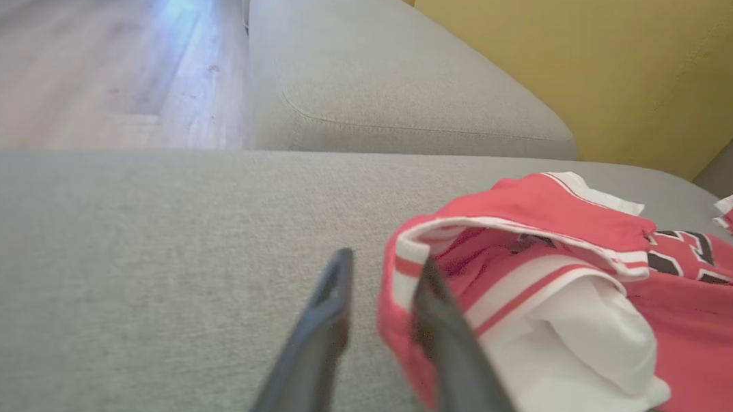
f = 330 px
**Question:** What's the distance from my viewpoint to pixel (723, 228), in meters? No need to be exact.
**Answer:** Close to 0.34 m.

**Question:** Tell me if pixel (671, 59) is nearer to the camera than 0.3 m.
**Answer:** nope

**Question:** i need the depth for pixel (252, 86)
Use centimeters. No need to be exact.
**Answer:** It's 65 cm away.

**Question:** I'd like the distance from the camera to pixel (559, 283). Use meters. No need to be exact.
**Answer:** Maybe 0.13 m.

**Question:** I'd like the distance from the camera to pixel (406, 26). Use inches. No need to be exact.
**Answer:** The depth is 32 in.

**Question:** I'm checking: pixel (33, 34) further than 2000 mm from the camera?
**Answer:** nope

